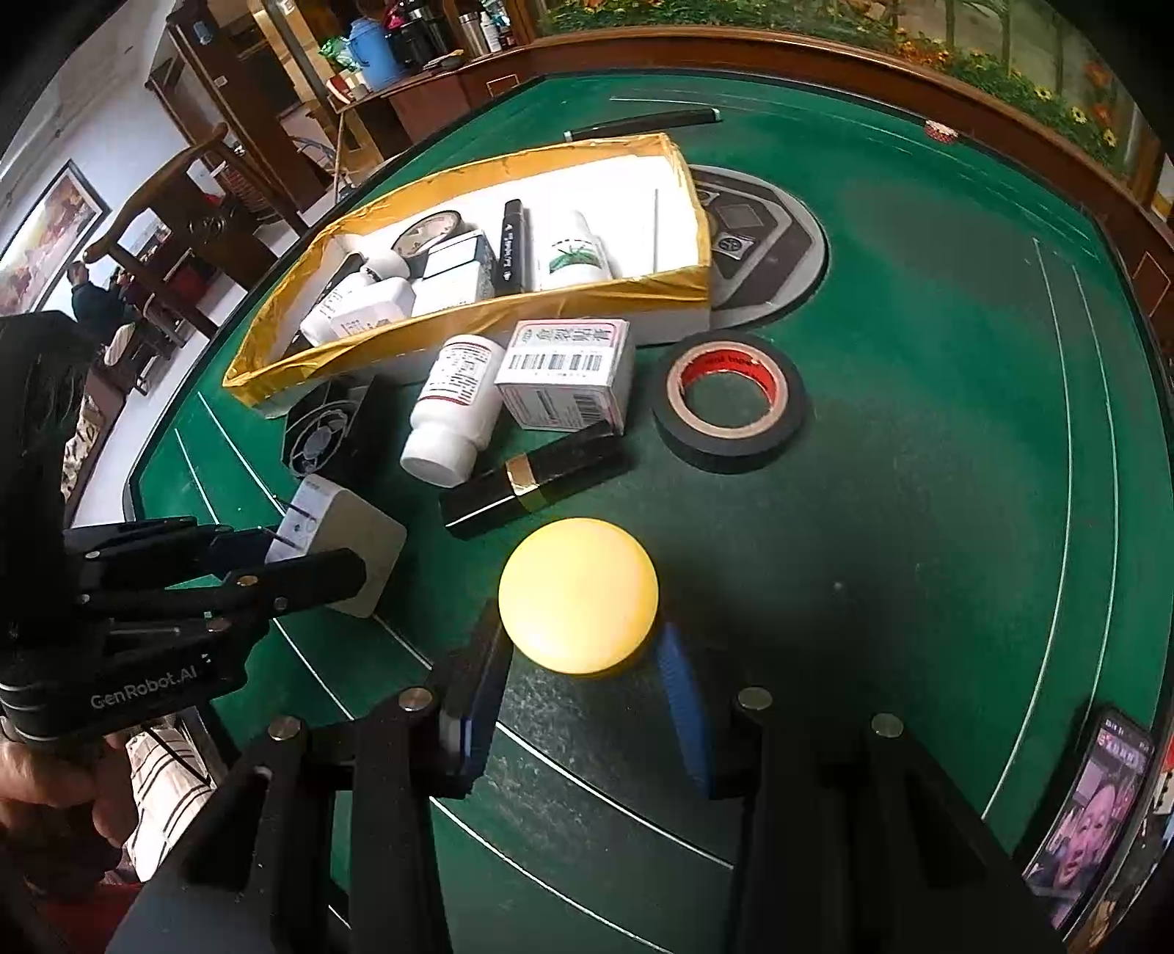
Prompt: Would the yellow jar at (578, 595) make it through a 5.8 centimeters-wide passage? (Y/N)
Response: Y.

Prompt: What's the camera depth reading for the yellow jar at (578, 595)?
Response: 10.5 centimeters.

